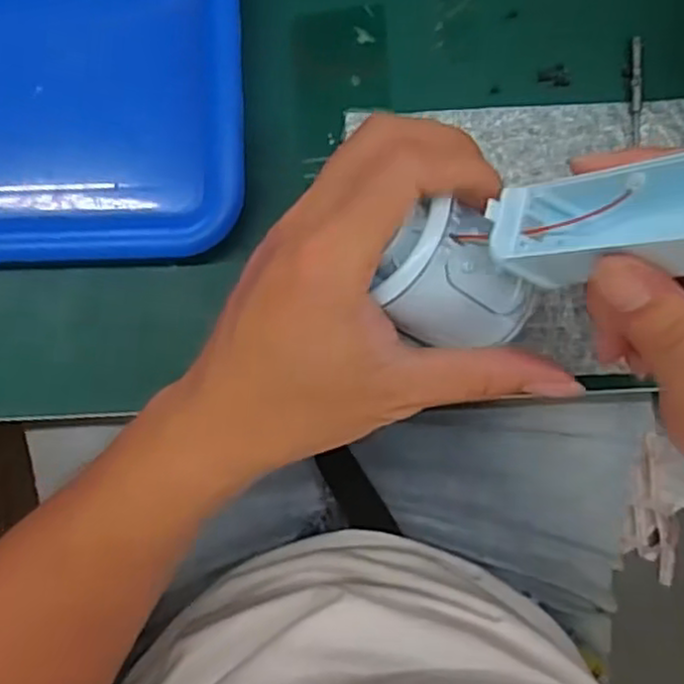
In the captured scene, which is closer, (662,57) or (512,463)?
(662,57)

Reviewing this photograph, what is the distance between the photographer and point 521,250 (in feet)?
0.76

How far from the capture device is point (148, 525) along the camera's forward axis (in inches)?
10.83

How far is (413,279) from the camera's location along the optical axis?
0.24 meters

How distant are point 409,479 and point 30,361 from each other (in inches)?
9.99

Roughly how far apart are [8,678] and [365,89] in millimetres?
302

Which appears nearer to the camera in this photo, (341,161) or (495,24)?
(341,161)

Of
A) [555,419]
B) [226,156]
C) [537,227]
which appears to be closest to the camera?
[537,227]

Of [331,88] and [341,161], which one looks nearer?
[341,161]

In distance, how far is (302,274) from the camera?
229mm

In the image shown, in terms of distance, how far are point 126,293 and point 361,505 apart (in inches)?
8.06

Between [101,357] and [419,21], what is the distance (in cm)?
22.2

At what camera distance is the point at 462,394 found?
0.811ft

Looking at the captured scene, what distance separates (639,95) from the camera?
0.33m

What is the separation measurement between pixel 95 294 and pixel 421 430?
23.7 cm

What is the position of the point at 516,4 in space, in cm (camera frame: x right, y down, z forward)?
(8.3, -16.1, 33.5)

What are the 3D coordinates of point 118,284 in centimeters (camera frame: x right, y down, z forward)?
(-10.7, -2.8, 34.1)

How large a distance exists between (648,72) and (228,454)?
0.844 feet

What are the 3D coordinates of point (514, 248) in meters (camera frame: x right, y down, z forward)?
(0.055, -0.030, 0.232)

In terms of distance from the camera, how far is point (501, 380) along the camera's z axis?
0.24m

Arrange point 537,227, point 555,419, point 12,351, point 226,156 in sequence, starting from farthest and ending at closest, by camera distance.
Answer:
point 555,419 > point 12,351 > point 226,156 > point 537,227

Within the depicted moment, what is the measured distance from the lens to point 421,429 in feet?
1.60

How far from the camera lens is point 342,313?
23.3 cm
